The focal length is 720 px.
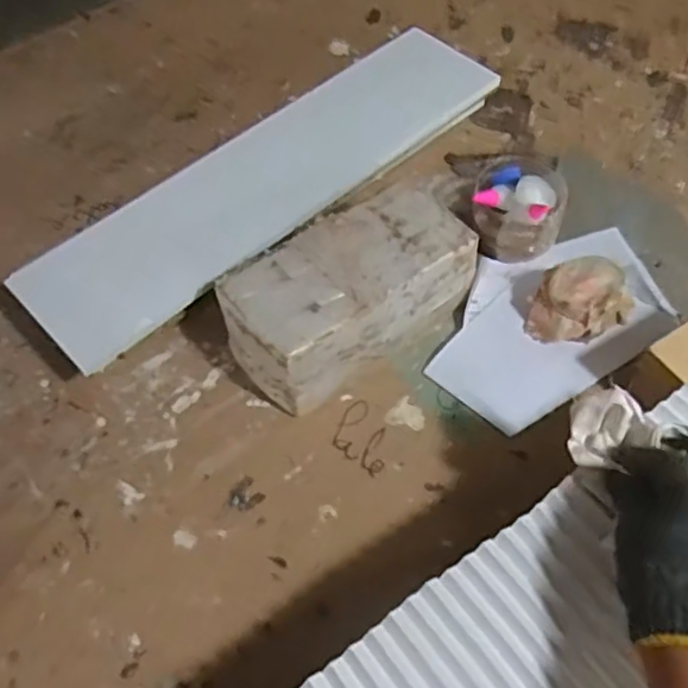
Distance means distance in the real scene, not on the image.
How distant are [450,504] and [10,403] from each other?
41.2cm

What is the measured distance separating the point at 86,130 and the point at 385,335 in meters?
0.494

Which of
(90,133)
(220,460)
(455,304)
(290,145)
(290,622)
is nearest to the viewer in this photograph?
(290,622)

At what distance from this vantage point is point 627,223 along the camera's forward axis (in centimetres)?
77.0

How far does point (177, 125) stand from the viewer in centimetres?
88.3

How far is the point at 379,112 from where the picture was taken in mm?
830

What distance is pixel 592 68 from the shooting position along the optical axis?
890 millimetres

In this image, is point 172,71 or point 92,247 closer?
point 92,247

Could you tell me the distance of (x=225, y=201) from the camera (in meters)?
0.783

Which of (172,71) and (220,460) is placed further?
(172,71)

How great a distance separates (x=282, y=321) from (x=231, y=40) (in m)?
0.548

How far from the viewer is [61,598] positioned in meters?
0.575

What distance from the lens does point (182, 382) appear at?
0.686 meters

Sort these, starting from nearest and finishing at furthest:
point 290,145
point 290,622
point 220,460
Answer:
point 290,622
point 220,460
point 290,145

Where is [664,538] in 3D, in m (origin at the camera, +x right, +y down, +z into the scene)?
(0.185, 0.112, 0.410)

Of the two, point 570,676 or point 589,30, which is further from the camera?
point 589,30

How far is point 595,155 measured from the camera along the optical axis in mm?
821

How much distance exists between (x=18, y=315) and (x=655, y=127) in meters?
0.725

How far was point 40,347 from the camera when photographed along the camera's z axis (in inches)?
27.58

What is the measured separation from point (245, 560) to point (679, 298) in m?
0.485

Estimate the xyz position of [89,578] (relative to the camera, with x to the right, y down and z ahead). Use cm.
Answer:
(-20.3, 18.7, 58.2)

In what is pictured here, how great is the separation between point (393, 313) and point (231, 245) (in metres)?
0.254

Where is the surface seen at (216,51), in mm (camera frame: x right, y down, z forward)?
(-166, -383, 954)
